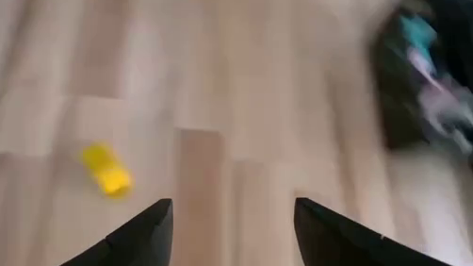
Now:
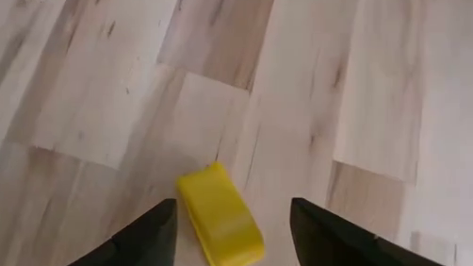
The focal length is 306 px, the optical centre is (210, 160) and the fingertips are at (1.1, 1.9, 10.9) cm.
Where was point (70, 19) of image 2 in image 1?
[3, 80]
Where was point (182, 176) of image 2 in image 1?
[80, 151]
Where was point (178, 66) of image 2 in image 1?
[75, 94]
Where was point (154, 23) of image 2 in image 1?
[55, 72]
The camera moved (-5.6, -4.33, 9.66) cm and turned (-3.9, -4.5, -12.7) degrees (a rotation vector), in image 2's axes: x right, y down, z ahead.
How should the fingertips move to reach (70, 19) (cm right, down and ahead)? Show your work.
Match in image 1: (3, 80)
Lens distortion: small, but the shift is too small to rely on once the turn is undone
Depth ≈ 12.8 cm
Right of the camera = (x − centre x) × depth / focal length = (70 − 210) × 12.8 / 306 = -5.9 cm
Down from the camera = (y − centre y) × depth / focal length = (19 − 160) × 12.8 / 306 = -5.9 cm
From the fingertips = (right, down, depth) − fingertips = (-5.9, -5.9, 12.8) − (1.1, 1.9, 10.9) = (-7.0, -7.8, 1.9) cm
If I closed now, would that point be between the fingertips? no
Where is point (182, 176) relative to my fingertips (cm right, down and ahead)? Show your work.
Match in image 1: (80, 151)
Lens distortion: small
Without the rotation = (80, 151) rotated by (3.9, 4.5, 12.7) degrees = (114, 106)
Parallax in y = 106 − 176 = -70 px
Pixels from centre = 106 − 160 = -54 px
Depth = (focal length × move down − pixels from centre × move ahead) / parallax = (306 × (-4.33) − (-54) × 9.66) / (-70) = (-1324.98 − (-521.64)) / (-70) = -803.34 / (-70) = 11.5 cm
Right of the camera = (x − centre x) × depth / focal length = (182 − 210) × 11.5 / 306 = -1.1 cm
Down from the camera = (y − centre y) × depth / focal length = (176 − 160) × 11.5 / 306 = 0.6 cm
From the fingertips = (right, down, depth) − fingertips = (-1.1, 0.6, 11.5) − (1.1, 1.9, 10.9) = (-2.2, -1.3, 0.6) cm
If I closed now, would that point be between the fingertips? maybe
